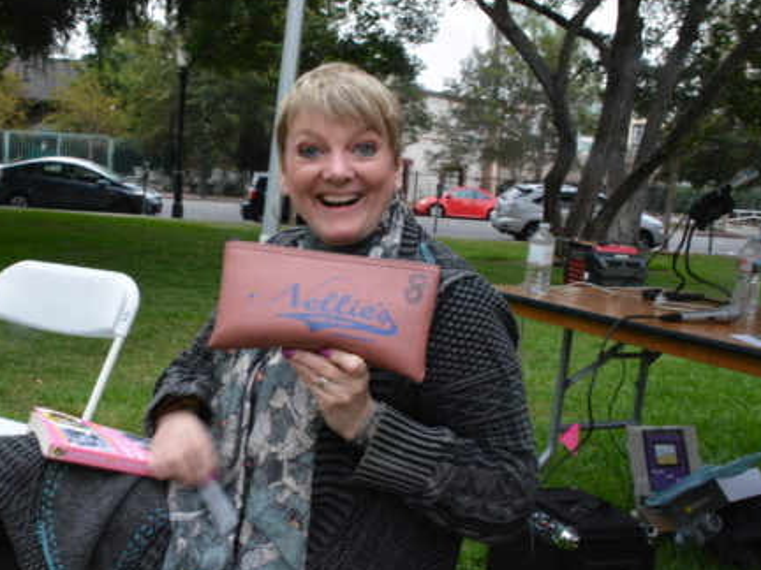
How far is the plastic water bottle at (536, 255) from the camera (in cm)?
375.0
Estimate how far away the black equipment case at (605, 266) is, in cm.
412.1
